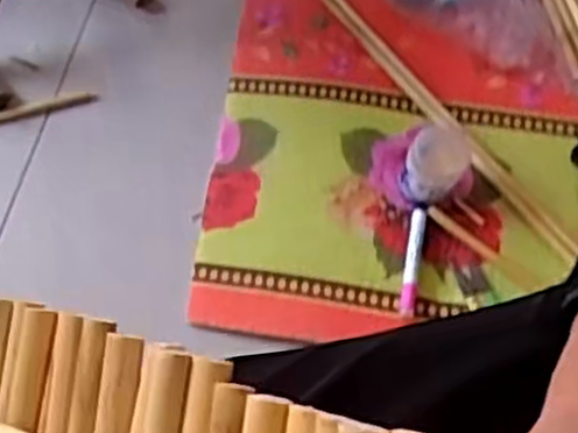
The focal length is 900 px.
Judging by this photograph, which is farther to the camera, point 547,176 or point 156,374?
point 547,176

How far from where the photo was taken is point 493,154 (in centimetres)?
88.4

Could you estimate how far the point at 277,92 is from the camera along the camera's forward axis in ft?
2.93

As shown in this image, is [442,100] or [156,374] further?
[442,100]

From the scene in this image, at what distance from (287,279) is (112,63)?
0.31 m

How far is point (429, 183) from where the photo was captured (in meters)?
0.81

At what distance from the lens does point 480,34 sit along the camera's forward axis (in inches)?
36.03

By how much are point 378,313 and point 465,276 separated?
0.09 m

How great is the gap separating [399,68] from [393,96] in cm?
3.4

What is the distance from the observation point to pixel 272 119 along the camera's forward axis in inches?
34.61

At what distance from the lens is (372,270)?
80.1 cm

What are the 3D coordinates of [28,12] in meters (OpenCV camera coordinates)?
(-0.285, -0.225, 0.957)

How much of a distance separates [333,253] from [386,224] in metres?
0.06

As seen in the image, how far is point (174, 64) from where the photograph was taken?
3.091 feet

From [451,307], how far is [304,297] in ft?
0.41

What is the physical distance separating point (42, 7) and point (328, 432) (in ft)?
2.89

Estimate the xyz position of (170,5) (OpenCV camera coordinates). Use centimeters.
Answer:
(-12.6, -22.5, 94.6)

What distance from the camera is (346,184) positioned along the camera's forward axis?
2.765 feet

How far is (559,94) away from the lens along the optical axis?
913mm

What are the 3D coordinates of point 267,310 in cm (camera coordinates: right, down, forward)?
(-1.9, 8.1, 77.8)
